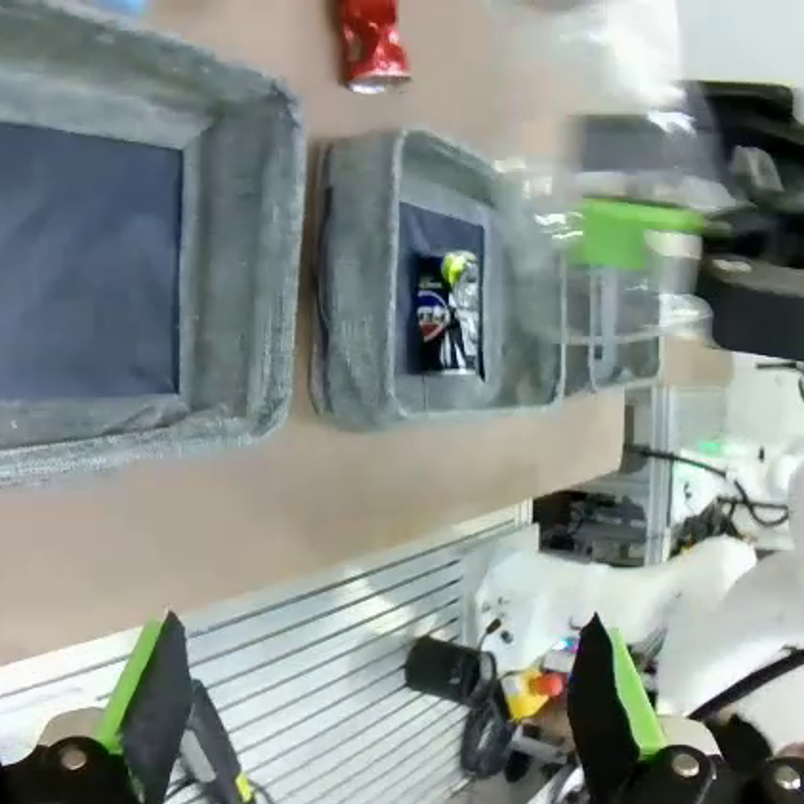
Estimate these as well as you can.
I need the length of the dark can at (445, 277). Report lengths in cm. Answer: 10.5
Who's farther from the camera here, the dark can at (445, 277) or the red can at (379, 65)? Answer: dark can
